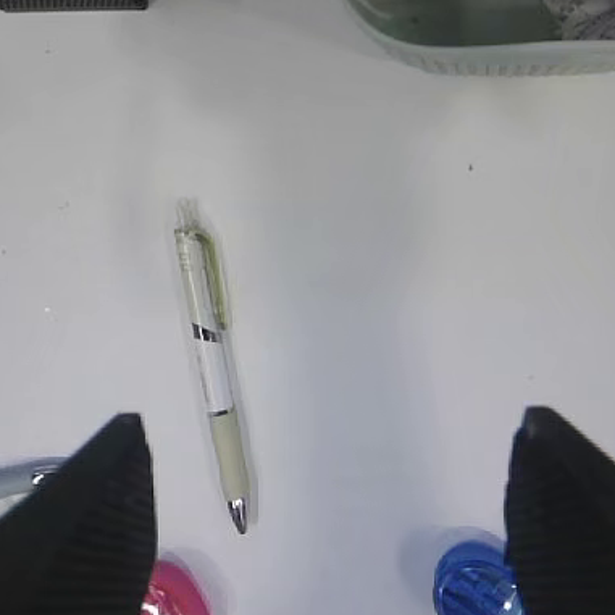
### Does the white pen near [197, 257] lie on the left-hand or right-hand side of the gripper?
Left, judging by the image.

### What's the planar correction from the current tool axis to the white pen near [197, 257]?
Move 5.3 cm to the left and 6.9 cm down.

